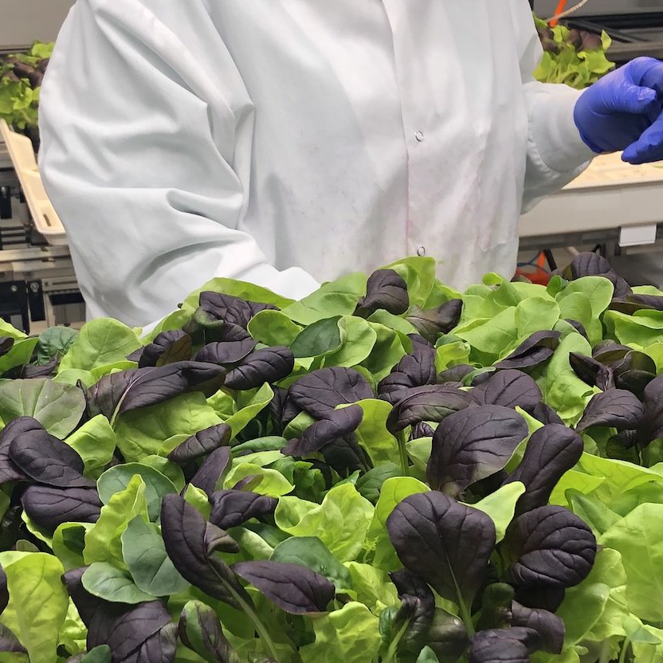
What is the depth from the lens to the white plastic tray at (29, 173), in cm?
232.2
